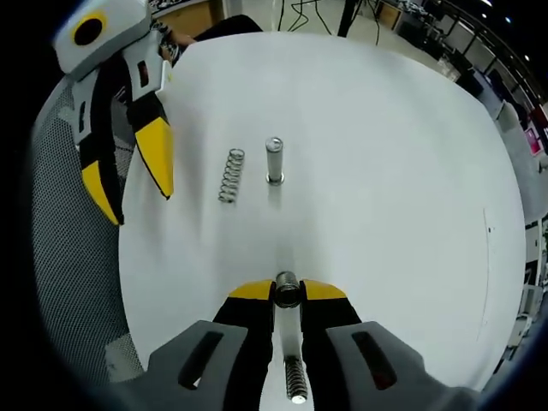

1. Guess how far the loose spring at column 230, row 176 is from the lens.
Roughly 0.165 m.
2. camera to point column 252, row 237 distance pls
Roughly 0.153 m.
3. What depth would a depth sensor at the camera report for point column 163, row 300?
Roughly 0.131 m.
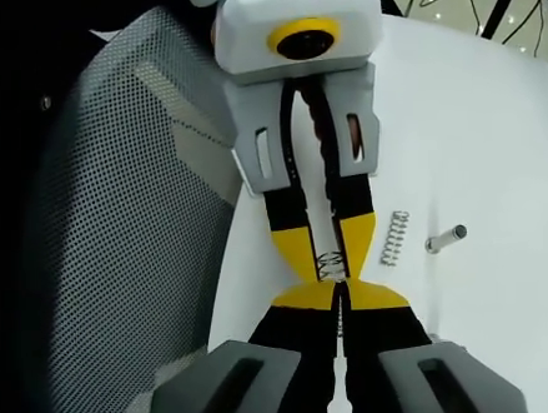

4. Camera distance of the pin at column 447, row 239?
Roughly 0.173 m.
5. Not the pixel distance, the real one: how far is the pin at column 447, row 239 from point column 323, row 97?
Roughly 0.144 m.
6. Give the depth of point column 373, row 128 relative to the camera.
Roughly 0.133 m.
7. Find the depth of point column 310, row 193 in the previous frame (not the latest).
Roughly 0.165 m.
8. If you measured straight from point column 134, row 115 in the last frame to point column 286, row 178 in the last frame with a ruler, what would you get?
Roughly 0.136 m.
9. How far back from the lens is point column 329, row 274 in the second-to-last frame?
Roughly 0.144 m.
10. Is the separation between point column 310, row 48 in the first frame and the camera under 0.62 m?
Yes.
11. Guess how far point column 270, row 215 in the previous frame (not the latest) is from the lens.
Roughly 0.158 m.
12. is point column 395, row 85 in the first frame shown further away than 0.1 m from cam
Yes.
